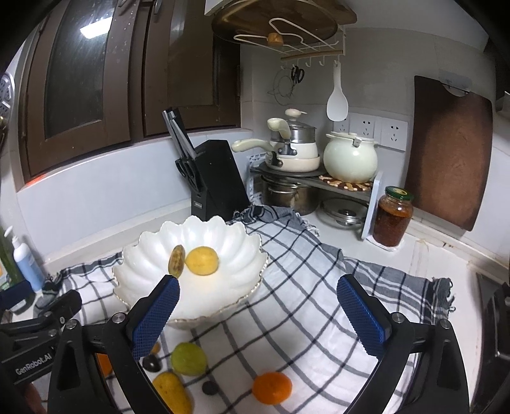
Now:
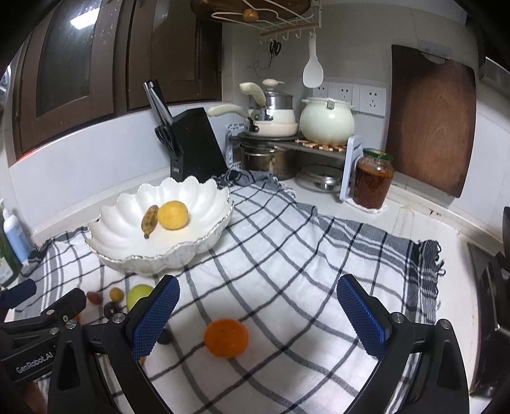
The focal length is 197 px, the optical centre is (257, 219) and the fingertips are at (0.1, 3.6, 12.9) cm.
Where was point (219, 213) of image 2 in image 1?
[250, 260]
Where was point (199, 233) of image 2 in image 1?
[230, 281]
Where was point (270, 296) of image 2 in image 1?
[305, 345]
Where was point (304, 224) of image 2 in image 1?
[331, 269]
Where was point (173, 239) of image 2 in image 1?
[204, 286]
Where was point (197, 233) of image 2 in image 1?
[228, 280]
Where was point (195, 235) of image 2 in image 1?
[226, 283]
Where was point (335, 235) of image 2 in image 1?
[360, 279]
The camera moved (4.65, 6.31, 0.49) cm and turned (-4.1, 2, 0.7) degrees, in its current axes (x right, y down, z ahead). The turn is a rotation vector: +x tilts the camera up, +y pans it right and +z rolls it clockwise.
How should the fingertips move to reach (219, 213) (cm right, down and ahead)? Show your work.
Match in image 1: (250, 260)
Lens distortion: small
Without the rotation = (250, 260) rotated by (4.1, -2, -0.7) degrees = (244, 246)
Shift in y = 246 - 213 = 33 px
Pixels from centre = 246 - 219 = 27 px
Depth = (focal length × move down - pixels from centre × move ahead) / shift = (197 × 6.31 - 27 × 0.49) / 33 = (1243.07 - 13.23) / 33 = 1229.84 / 33 = 37.3 cm
Right of the camera = (x - centre x) × depth / focal length = (219 - 257) × 37.3 / 197 = -7.2 cm
Down from the camera = (y - centre y) × depth / focal length = (213 - 219) × 37.3 / 197 = -1.1 cm
Offset = (right, down, depth) - fingertips = (-7.2, -1.1, 37.3) - (0.1, 3.6, 12.9) = (-7.3, -4.7, 24.4) cm
Would the fingertips close on that exact spot? no
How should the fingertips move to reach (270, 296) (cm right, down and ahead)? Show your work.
Match in image 1: (305, 345)
Lens distortion: too large to triangulate
Estimated depth ≈ 24.7 cm
Right of the camera ≈ 1.7 cm
Down from the camera ≈ 10.3 cm
Offset = (right, down, depth) - fingertips = (1.7, 10.3, 24.7) - (0.1, 3.6, 12.9) = (1.6, 6.7, 11.8) cm
Would the fingertips close on that exact spot? no
